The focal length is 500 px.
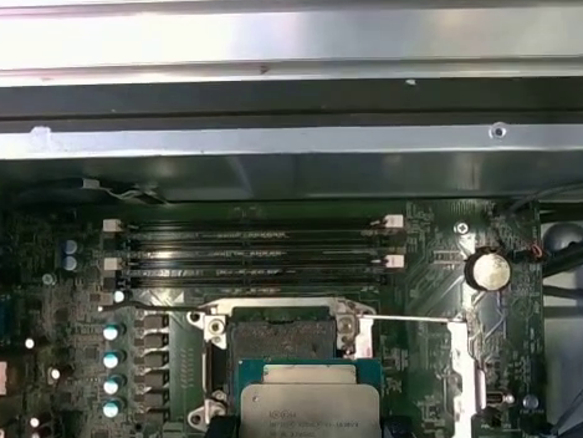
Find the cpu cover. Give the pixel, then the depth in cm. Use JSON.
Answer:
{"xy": [465, 381], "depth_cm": 22.9}

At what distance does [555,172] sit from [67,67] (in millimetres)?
271

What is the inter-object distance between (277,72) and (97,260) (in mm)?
151

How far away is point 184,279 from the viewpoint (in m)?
0.268

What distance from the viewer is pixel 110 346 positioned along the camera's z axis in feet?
0.869

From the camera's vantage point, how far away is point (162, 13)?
0.301 m

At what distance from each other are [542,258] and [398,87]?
173 millimetres

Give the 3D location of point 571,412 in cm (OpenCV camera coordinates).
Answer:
(15.7, 10.8, 27.2)

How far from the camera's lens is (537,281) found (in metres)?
0.270

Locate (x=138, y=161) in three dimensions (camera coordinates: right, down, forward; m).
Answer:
(-0.041, -0.016, 0.133)

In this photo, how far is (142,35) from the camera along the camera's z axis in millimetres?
299

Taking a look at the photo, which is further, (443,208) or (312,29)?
(312,29)

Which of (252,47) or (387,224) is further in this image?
(252,47)

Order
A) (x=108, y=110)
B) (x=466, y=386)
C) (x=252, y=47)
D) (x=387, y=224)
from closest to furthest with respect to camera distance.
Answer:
(x=108, y=110) → (x=466, y=386) → (x=387, y=224) → (x=252, y=47)

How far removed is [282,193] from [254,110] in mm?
130

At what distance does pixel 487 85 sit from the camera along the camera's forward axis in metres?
0.125

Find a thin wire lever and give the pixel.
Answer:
[412,316]

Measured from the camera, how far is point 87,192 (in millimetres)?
242

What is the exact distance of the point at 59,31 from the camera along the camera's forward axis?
29.9 centimetres
